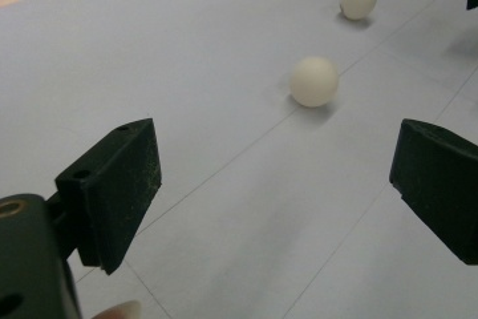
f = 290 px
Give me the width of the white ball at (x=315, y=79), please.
about 3.7 cm
